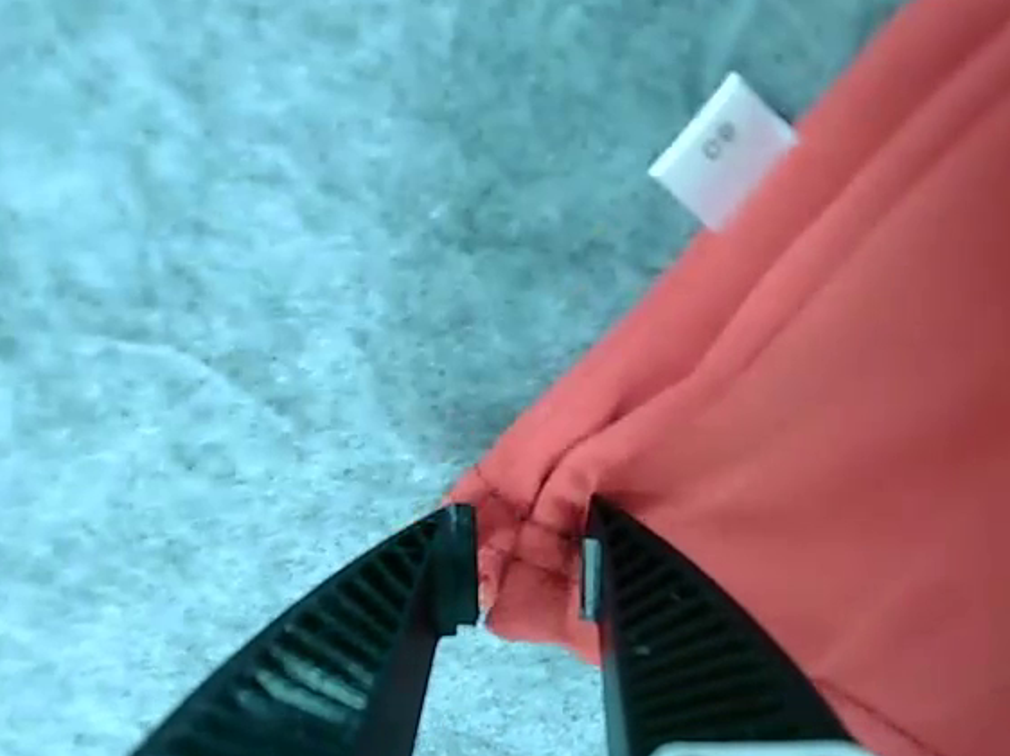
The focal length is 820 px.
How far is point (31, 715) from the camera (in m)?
0.154
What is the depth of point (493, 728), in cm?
15.5
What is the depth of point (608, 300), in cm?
11.7
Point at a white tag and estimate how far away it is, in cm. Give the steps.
Position in the image: (721, 148)
Endpoints: (689, 122), (759, 182)
Size in pixels = √((759 − 689)² + (182 − 122)²) = 92 px
Physical size ≈ 1.3 cm
Depth = focal length × physical size / size in pixels = 820 × 1.3 / 92 = 11.6 cm
